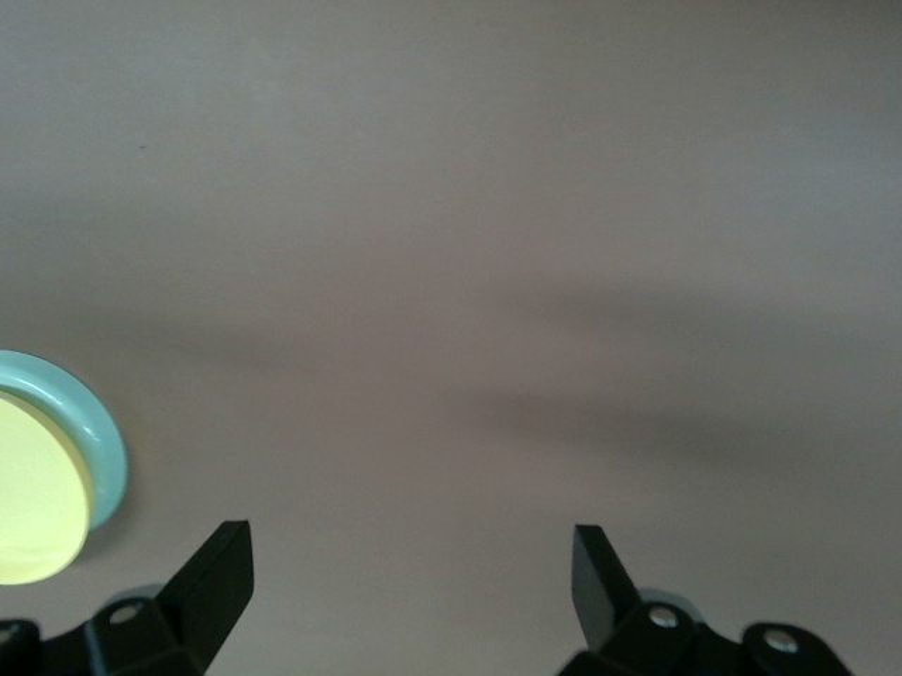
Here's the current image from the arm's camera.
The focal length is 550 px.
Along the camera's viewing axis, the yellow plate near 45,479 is 0.43 metres out.
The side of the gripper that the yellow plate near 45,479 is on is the left.
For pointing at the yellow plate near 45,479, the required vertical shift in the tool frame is down.
